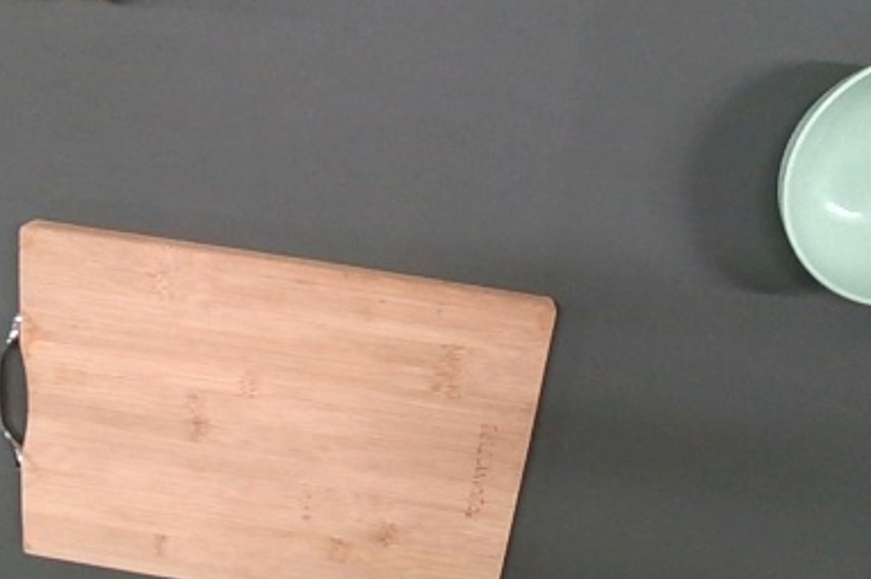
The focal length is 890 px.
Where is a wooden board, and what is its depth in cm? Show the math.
Location: (265, 425)
Edge pixels: (27, 387), (523, 463)
Size in pixels = √((523 - 27)² + (463 - 387)²) = 502 px
Physical size ≈ 32.4 cm
Depth = focal length · physical size / size in pixels = 890 · 32.4 / 502 = 57.4 cm
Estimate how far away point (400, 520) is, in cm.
58.5
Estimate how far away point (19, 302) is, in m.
0.564
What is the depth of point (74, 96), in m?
0.520
